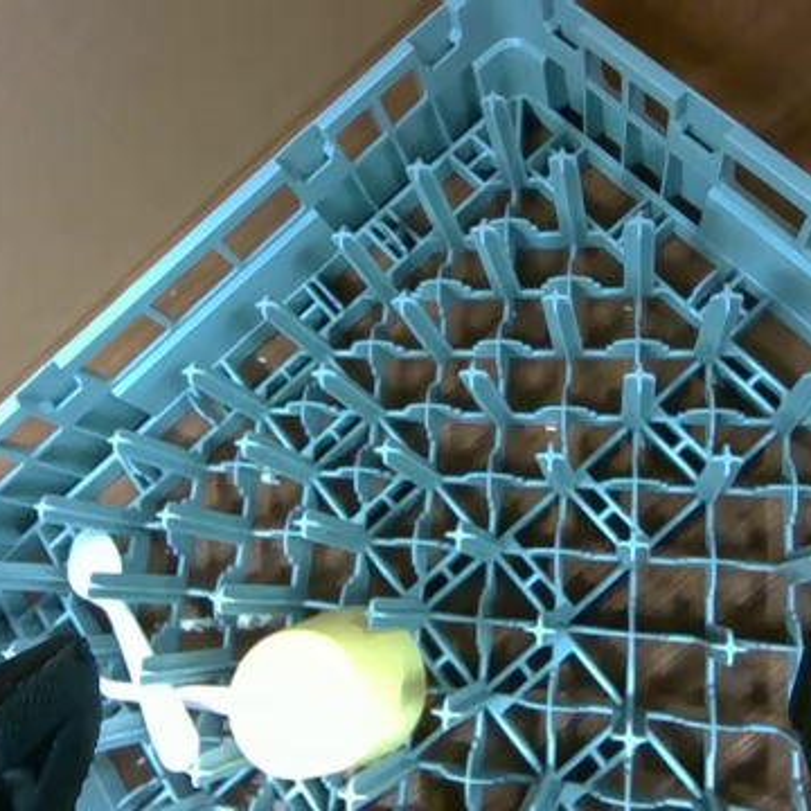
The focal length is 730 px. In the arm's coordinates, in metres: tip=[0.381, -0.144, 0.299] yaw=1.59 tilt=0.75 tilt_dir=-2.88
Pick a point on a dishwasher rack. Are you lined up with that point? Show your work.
Dishwasher rack: at (634, 453)
Where the gripper would land if it went straight down: (573, 640)
Gap right in the picture ≈ 0.036 m
Gap up in the picture ≈ 0.094 m
Picture right, in the arm's axes = (cos(yaw), sin(yaw)) = (cos(1.59), sin(1.59)) = (-0.019, 1.000)
Picture up, in the arm's axes = (-sin(yaw), cos(yaw)) = (-1.000, -0.019)
Move = gap right * picture right + gap up * picture up = 0.036 * (-0.019, 1.000) + 0.094 * (-1.000, -0.019) = (-0.095, 0.034) m
Goal = tip + move = (0.381, -0.144) + (-0.095, 0.034) = (0.286, -0.110) m
Length of the move = sqrt((-0.095)^2 + 0.034^2) = 0.101 m
Lined up (within 0.02 m)? 0.101 >= 0.02, so no
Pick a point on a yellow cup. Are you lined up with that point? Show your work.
Yellow cup: at (323, 697)
Where the gripper would land if it went straight down: (573, 640)
Gap right in the picture ≈ -0.094 m
Gap up in the picture ≈ -0.021 m
Picture right, in the arm's axes = (cos(yaw), sin(yaw)) = (cos(1.59), sin(1.59)) = (-0.019, 1.000)
Picture up, in the arm's axes = (-sin(yaw), cos(yaw)) = (-1.000, -0.019)
Move = gap right * picture right + gap up * picture up = -0.094 * (-0.019, 1.000) + (-0.021) * (-1.000, -0.019) = (0.023, -0.094) m
Goal = tip + move = (0.381, -0.144) + (0.023, -0.094) = (0.404, -0.238) m
Length of the move = sqrt(0.023^2 + (-0.094)^2) = 0.097 m
Lined up (within 0.02 m)? 0.097 >= 0.02, so no
